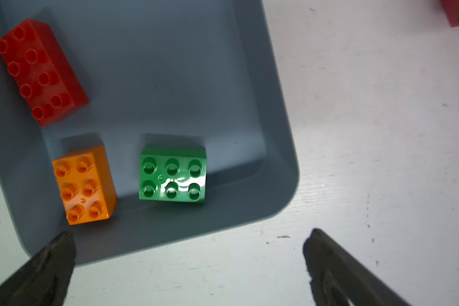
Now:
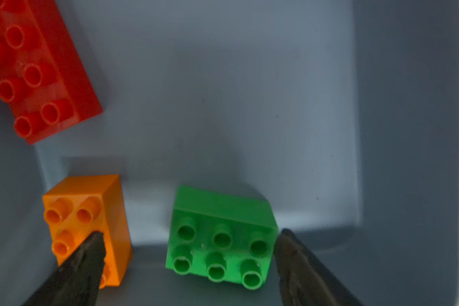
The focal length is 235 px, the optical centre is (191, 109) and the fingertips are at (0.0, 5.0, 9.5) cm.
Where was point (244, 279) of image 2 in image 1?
[189, 195]
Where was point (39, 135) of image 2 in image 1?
[49, 118]
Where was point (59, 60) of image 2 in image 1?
[59, 69]
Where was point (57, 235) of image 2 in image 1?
[63, 186]
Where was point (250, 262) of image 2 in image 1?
[192, 183]
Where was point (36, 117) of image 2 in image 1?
[46, 105]
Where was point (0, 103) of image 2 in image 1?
[23, 100]
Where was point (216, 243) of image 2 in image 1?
[168, 173]
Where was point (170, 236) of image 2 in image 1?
[139, 177]
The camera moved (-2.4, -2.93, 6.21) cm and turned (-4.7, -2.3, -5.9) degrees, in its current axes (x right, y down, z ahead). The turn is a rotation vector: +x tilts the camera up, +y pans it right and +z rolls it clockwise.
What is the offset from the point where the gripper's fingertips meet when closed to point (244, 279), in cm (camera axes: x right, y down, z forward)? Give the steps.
In image 1: (189, 195)
Lens distortion: small
With the camera's turn undone = (189, 195) rotated by (4.7, 2.3, 5.9) degrees = (191, 174)
Disparity in y = 174 - 279 = -105 px
Pixels from centre = 174 - 109 = 65 px
Depth = (focal length * move down - pixels from centre * move ahead) / disparity = (235 * (-2.93) - 65 * 6.21) / (-105) = (-688.55 - 403.65) / (-105) = -1092.2 / (-105) = 10.4 cm
Right of the camera ≈ 2.3 cm
Down from the camera ≈ 7.1 cm
Offset = (right, down, depth) - fingertips = (2.3, 7.1, 10.4) - (0.0, 5.0, 9.5) = (2.3, 2.1, 0.9) cm
Would the fingertips close on that exact spot? no
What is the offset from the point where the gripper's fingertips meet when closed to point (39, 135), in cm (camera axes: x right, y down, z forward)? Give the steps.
In image 1: (49, 118)
Lens distortion: small
With the camera's turn undone = (49, 118) rotated by (4.7, 2.3, 5.9) degrees = (62, 85)
Disparity in y = 85 - 135 = -50 px
Pixels from centre = 85 - 109 = -24 px
Depth = (focal length * move down - pixels from centre * move ahead) / disparity = (235 * (-2.93) - (-24) * 6.21) / (-50) = (-688.55 - (-149.04)) / (-50) = -539.51 / (-50) = 10.8 cm
Right of the camera = (x - centre x) * depth / focal length = (39 - 191) * 10.8 / 235 = -7.0 cm
Down from the camera = (y - centre y) * depth / focal length = (135 - 109) * 10.8 / 235 = 1.2 cm
Offset = (right, down, depth) - fingertips = (-7.0, 1.2, 10.8) - (0.0, 5.0, 9.5) = (-7.0, -3.8, 1.3) cm
Would the fingertips close on that exact spot? no
